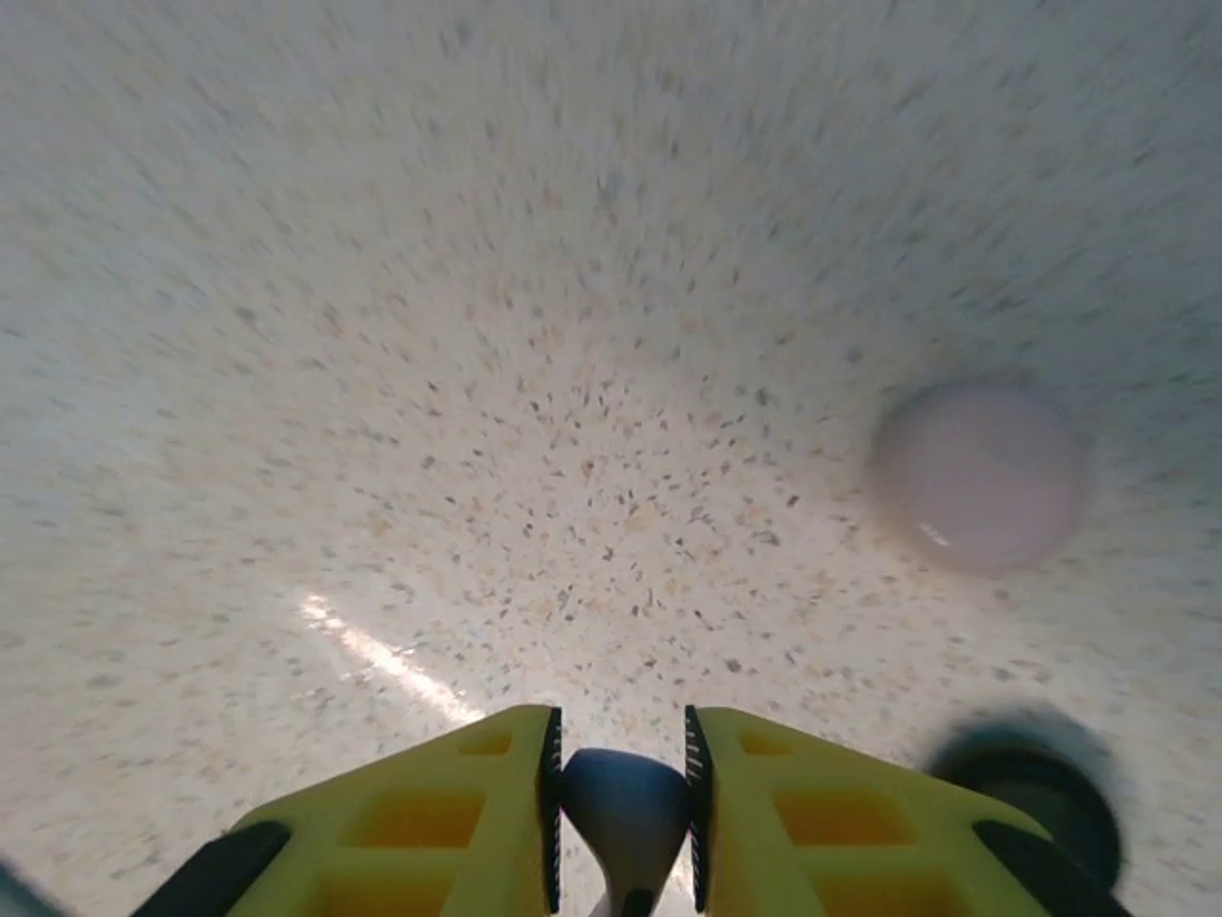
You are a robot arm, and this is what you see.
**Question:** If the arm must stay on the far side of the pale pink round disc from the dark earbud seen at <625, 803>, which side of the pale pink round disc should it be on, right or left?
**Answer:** right

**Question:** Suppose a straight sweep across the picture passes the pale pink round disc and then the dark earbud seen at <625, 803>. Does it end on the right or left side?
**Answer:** left

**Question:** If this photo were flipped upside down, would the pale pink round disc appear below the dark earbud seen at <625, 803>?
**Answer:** yes

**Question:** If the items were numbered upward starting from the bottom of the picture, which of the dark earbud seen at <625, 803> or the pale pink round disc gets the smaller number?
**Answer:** the dark earbud

